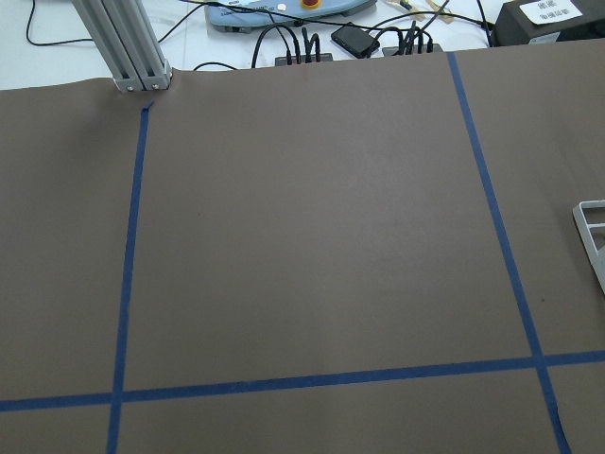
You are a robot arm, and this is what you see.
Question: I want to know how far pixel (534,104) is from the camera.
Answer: 536 millimeters

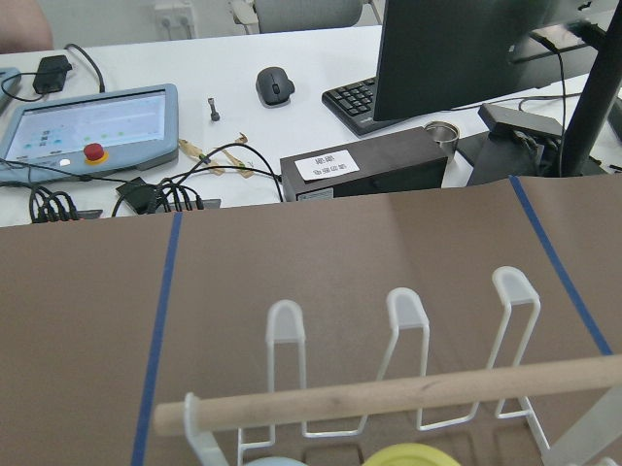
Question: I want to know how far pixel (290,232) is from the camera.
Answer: 500 millimeters

